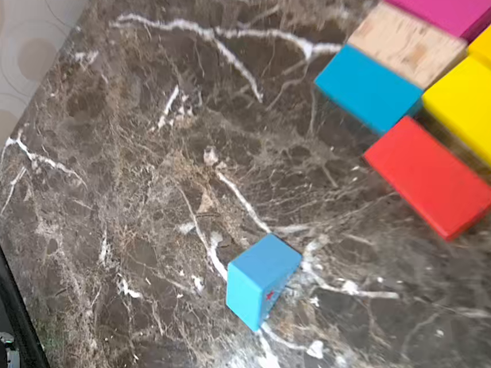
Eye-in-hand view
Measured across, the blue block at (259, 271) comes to 0.035 m.
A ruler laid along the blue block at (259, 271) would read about 0.053 m.
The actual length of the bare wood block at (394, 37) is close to 0.059 m.
